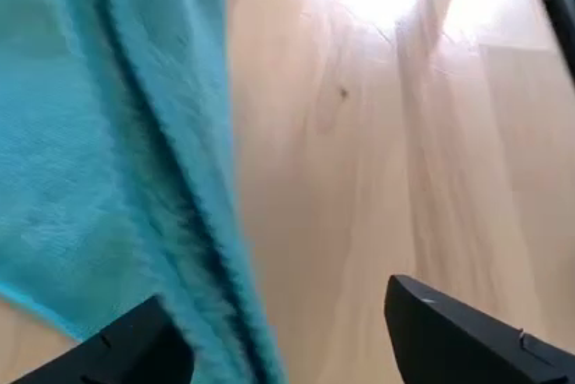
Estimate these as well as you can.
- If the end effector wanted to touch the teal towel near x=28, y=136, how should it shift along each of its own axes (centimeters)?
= 10.8 to the left, 2.4 up, 10.4 forward
